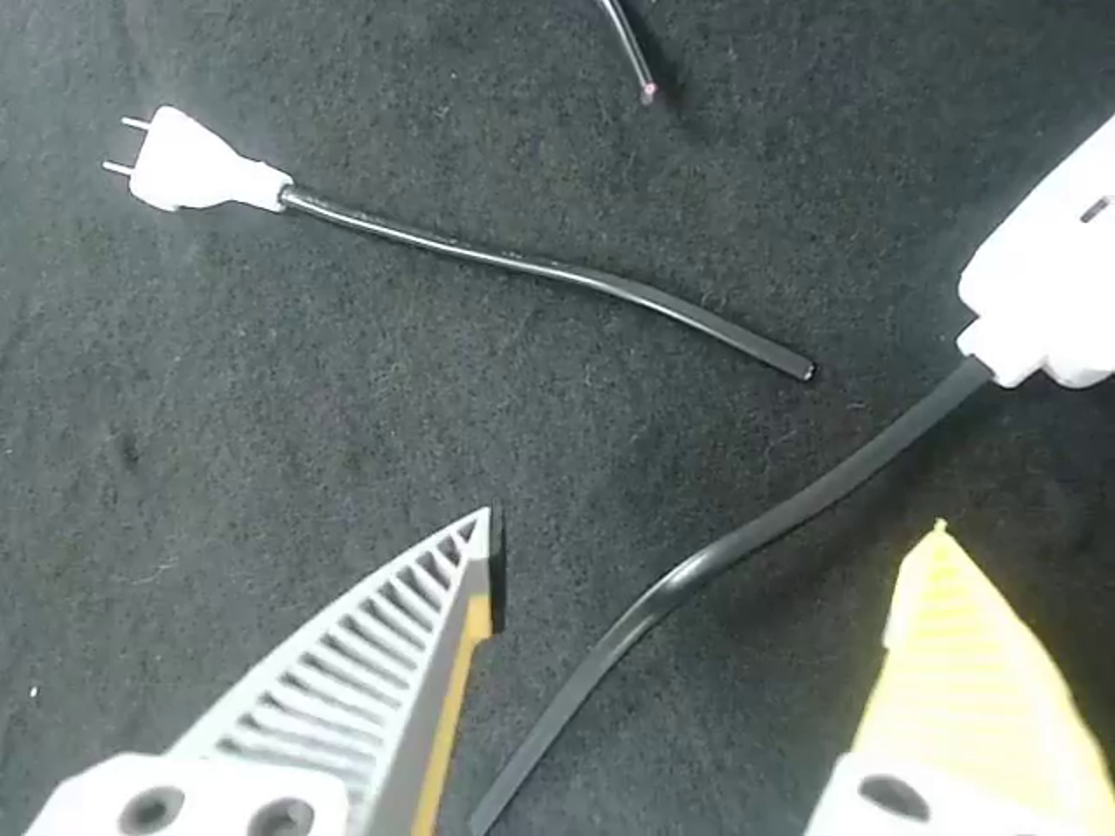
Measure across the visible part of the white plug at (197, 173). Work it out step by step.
Actual size ≈ 2.1 cm
Edge pixels: (176, 210), (218, 138)
Size in pixels = √((218 − 176)² + (210 − 138)²) = 83 px
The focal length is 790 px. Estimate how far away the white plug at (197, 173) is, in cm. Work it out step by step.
Distance from the camera = focal length × actual size ÷ size in pixels = 790 × 2.1 ÷ 83 = 20.0 cm
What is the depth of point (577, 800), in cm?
15.1
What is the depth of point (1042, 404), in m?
0.138
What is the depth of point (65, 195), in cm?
21.8
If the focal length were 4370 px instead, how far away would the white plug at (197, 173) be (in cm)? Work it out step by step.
Distance from the camera = focal length × actual size ÷ size in pixels = 4370 × 2.1 ÷ 83 = 110.6 cm
